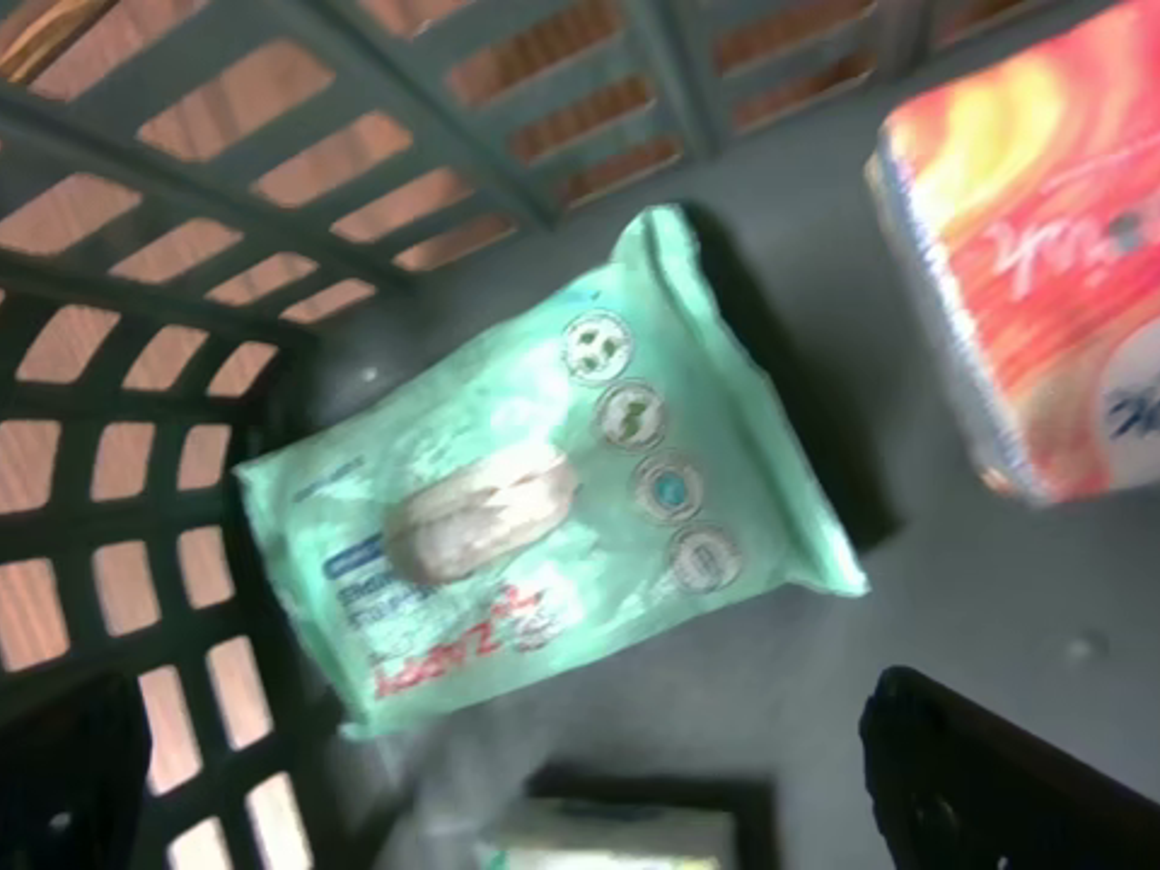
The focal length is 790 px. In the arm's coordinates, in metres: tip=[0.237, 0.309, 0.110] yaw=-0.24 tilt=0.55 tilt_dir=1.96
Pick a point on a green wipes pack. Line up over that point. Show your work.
Green wipes pack: pixel (564, 499)
Going straight down, the gripper lands at: (604, 600)
Offset right in the picture ≈ -0.008 m
Offset up in the picture ≈ 0.021 m
Picture right, in the arm's axes = (cos(yaw), sin(yaw)) = (cos(-0.24), sin(-0.24)) = (0.971, -0.238)
Picture up, in the arm's axes = (-sin(yaw), cos(yaw)) = (0.238, 0.971)
Move = offset right × picture right + offset up × picture up = -0.008 × (0.971, -0.238) + 0.021 × (0.238, 0.971) = (-0.003, 0.022) m
Target = tip + move = (0.237, 0.309) + (-0.003, 0.022) = (0.234, 0.331) m
Length of the move = √((-0.003)² + 0.022²) = 0.022 m
Already lined up (within 0.02 m)? 0.022 ≥ 0.02, so no
